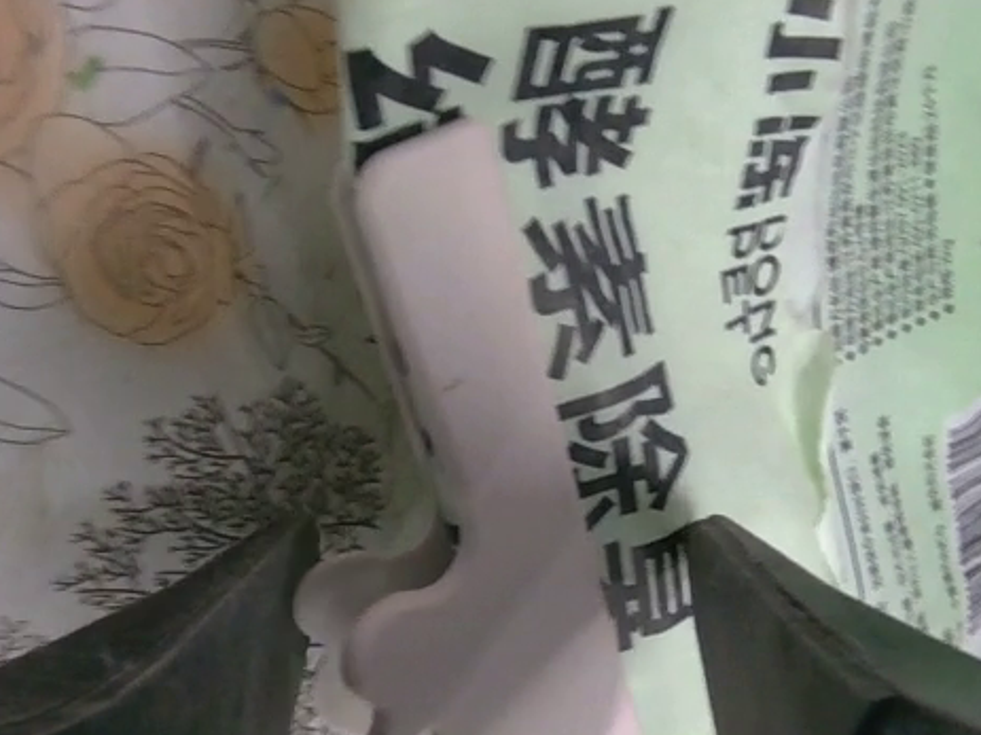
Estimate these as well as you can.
Q1. Under 4cm from my fingertips to the white clip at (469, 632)?
A1. Yes.

